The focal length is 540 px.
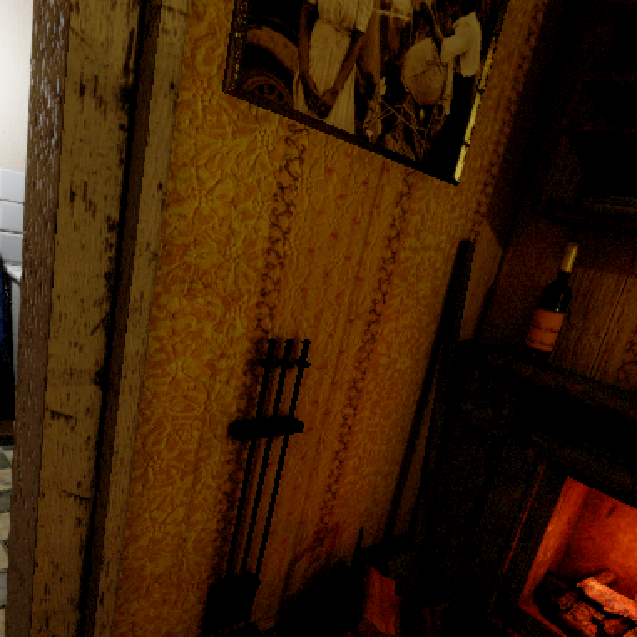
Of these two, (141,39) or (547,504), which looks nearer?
(141,39)

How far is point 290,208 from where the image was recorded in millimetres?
1551

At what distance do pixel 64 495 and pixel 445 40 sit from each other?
1.71 meters

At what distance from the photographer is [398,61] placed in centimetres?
168

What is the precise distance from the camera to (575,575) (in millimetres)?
2477

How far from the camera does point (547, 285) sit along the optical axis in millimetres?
2087

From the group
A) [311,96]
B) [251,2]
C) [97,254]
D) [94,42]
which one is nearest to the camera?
[94,42]

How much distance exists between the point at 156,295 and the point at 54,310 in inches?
9.4

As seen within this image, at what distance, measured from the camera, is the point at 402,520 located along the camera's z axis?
2.45 metres

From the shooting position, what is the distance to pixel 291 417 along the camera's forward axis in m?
1.68

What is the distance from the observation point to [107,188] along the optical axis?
1205mm

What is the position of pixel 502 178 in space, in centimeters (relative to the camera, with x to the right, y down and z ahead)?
(73, -53, 221)

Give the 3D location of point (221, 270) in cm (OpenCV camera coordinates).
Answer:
(-25, -11, 145)

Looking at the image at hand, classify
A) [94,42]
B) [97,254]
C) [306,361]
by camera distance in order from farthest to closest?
[306,361] > [97,254] > [94,42]

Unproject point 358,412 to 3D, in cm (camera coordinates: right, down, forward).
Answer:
(15, 37, 200)

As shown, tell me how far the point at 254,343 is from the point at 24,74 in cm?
278

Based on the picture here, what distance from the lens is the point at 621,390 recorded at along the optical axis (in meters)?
1.95

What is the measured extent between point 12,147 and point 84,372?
9.07 ft

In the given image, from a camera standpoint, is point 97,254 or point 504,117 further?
point 504,117

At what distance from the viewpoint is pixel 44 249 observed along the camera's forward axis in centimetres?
121

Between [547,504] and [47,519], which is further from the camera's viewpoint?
[547,504]

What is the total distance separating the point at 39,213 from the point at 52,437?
504 millimetres

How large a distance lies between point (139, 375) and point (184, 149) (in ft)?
1.76
